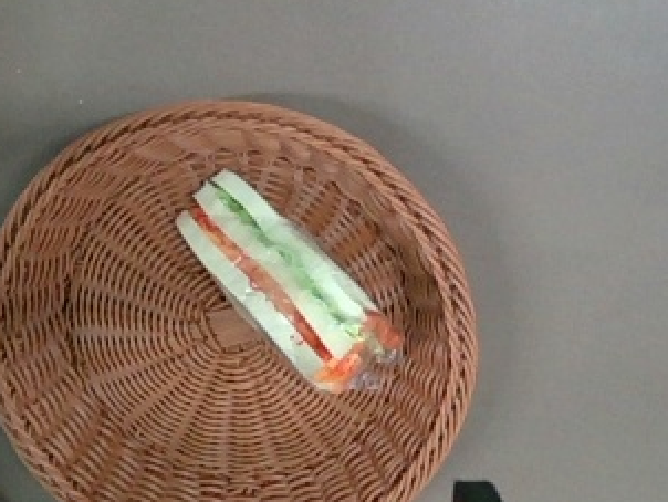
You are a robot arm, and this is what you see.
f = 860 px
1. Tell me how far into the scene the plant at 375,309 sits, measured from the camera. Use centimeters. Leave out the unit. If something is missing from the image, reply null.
null
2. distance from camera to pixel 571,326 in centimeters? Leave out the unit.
55.8
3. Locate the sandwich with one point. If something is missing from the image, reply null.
284,281
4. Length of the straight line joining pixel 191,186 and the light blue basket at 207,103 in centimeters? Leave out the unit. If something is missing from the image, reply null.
null
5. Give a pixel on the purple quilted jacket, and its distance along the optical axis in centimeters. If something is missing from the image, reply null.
null
